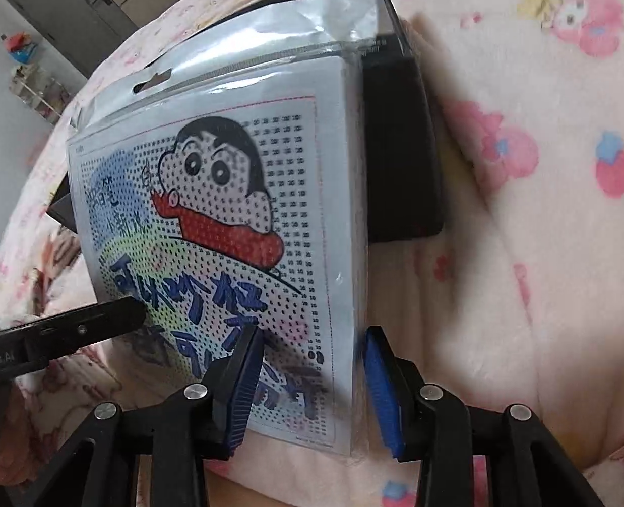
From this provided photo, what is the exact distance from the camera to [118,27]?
1616 mm

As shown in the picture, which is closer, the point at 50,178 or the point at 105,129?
the point at 105,129

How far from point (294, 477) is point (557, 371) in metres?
0.14

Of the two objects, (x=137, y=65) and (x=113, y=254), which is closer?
(x=113, y=254)

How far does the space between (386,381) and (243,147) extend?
3.35 inches

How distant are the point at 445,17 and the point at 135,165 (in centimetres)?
26.5

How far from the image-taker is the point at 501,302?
0.13 m

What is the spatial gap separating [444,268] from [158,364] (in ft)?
0.58

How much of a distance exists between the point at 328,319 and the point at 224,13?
30.43 inches

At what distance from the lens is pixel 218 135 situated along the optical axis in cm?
9.8

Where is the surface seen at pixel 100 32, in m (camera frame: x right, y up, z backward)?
(-1.736, 1.809, -1.602)

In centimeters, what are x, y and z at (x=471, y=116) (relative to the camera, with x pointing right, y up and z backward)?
(9.7, 8.3, -15.7)

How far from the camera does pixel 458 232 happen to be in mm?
150

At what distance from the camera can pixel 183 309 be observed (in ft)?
0.45

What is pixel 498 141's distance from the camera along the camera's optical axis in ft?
0.46

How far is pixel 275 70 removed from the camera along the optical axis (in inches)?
3.27

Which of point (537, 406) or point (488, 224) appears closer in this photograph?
point (537, 406)

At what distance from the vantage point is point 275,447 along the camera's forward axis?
143mm

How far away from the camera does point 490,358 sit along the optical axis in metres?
0.12

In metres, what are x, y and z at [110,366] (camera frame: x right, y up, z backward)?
(-0.167, -0.094, -0.206)

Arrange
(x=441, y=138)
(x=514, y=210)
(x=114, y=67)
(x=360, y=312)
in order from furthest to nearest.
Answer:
1. (x=114, y=67)
2. (x=441, y=138)
3. (x=514, y=210)
4. (x=360, y=312)

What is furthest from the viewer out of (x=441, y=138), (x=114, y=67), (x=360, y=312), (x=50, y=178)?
(x=114, y=67)

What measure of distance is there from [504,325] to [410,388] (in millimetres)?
76
